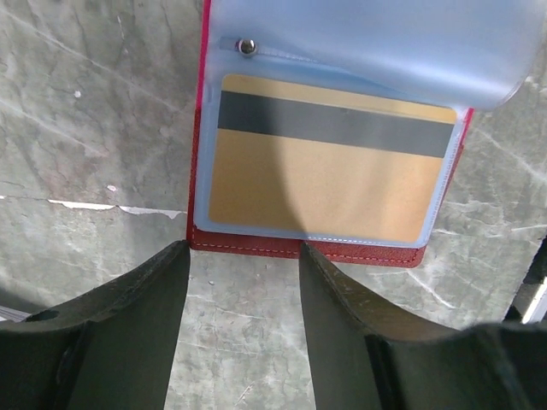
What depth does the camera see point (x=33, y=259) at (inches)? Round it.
approximately 6in
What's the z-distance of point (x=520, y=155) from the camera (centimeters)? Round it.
approximately 16cm
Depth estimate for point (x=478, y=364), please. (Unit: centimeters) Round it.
approximately 4cm
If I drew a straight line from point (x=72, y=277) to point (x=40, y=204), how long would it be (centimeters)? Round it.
approximately 4cm
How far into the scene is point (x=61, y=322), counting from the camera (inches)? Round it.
approximately 3in
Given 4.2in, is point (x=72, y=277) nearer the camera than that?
no
